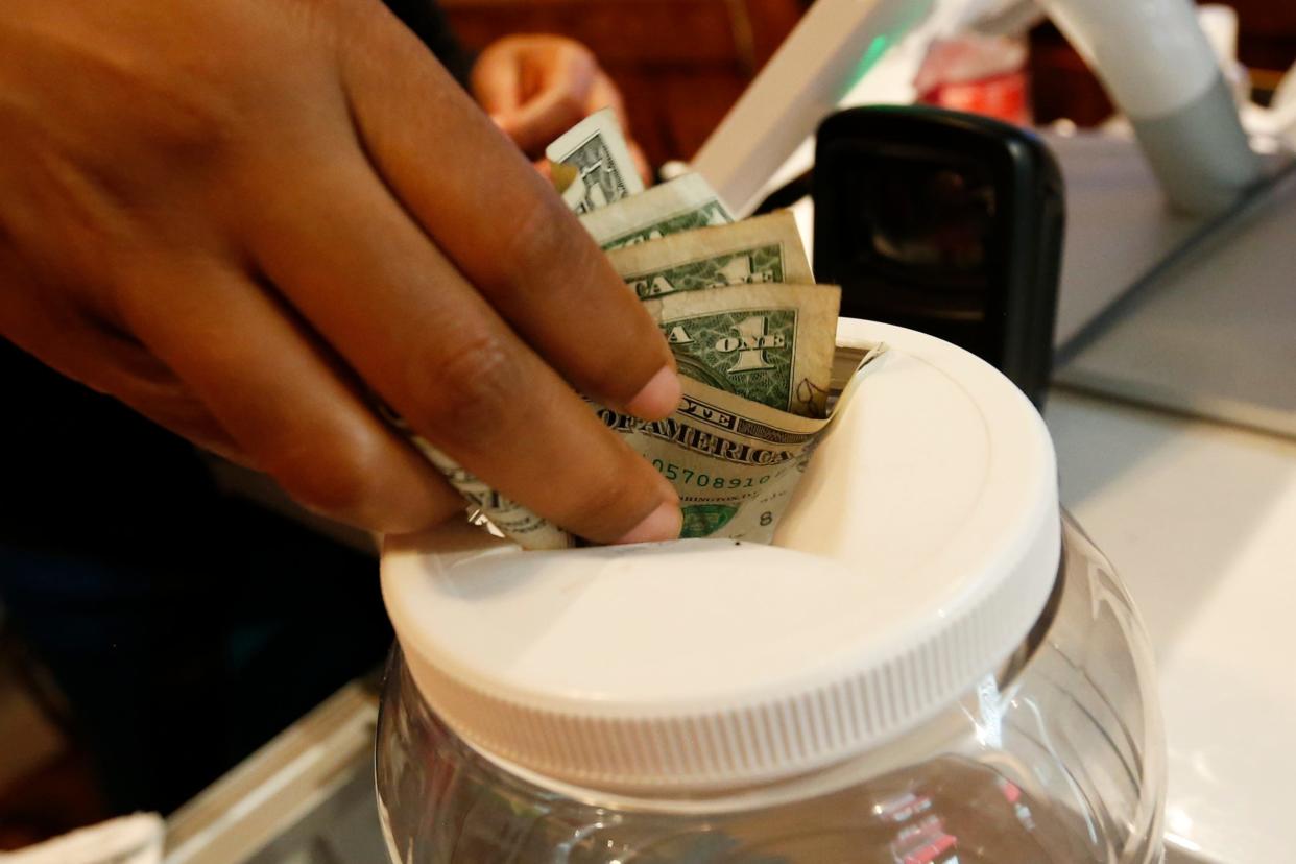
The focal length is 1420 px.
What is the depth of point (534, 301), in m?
0.23
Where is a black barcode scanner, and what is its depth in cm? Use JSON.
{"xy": [943, 231], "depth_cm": 41.8}
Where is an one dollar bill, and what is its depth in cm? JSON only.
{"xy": [694, 457], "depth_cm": 27.2}
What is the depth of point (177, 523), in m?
0.53
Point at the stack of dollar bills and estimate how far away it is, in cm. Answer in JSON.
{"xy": [712, 339], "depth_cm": 26.6}
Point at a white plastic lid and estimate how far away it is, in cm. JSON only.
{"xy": [756, 616], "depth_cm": 22.7}
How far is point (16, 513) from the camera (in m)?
0.50
